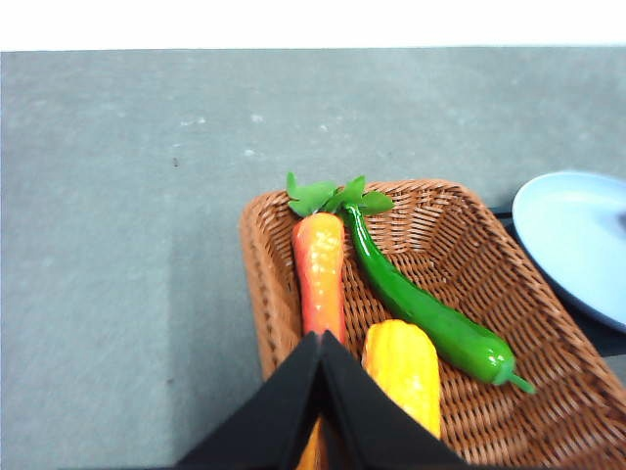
Q1. Estimate depth: point (555,158). Tell me briefly.
A1. The distance from the camera to point (555,158) is 0.53m.

Q2. Find out if point (256,429) is farther than 0.2m from the camera
A2. nope

Q3. Estimate, in the real 3D scene, the distance from point (256,429) to point (418,386). Tell me briefly.
A3. The 3D distance between point (256,429) and point (418,386) comes to 0.19m.

Q4. Which is at less depth: point (323,349) or point (13,397)? Tell me briefly.
A4. Between point (323,349) and point (13,397), the one more in the foreground is point (323,349).

